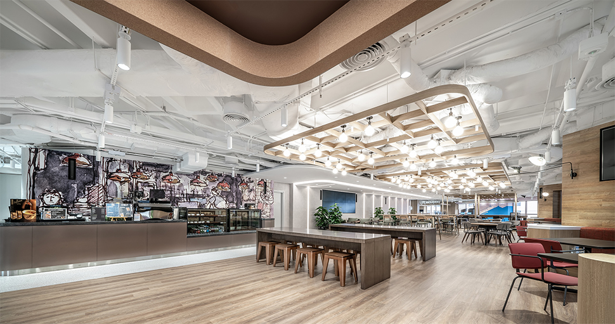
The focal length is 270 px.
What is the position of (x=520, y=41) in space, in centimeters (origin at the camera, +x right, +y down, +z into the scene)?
(253, -143, 321)

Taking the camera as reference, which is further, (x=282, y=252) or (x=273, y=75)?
(x=282, y=252)

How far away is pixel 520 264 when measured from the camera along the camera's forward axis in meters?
3.84

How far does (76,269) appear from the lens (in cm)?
585

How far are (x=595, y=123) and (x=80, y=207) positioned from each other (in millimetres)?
13165

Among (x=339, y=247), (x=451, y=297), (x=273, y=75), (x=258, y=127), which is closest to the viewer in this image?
(x=273, y=75)

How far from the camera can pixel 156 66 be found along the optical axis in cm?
317

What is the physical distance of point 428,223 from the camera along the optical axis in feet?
43.7

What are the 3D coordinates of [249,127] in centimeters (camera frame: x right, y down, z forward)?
(-141, -85, 655)

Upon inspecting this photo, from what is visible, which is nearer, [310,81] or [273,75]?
[273,75]

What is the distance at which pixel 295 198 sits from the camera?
45.1ft

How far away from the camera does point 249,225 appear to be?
10000 mm

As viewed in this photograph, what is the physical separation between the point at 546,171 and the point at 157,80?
46.5ft

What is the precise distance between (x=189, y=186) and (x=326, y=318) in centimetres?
898

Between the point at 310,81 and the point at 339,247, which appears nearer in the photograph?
the point at 310,81

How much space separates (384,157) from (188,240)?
604cm

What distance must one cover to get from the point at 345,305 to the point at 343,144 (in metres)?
3.09

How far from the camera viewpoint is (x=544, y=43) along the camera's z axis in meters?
3.23

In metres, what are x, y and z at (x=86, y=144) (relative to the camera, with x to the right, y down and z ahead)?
(-5.67, -0.46, 6.93)

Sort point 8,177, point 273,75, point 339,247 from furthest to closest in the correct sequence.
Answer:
point 8,177, point 339,247, point 273,75

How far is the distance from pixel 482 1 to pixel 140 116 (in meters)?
6.57

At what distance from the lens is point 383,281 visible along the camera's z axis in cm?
507

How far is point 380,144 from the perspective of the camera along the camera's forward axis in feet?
18.3
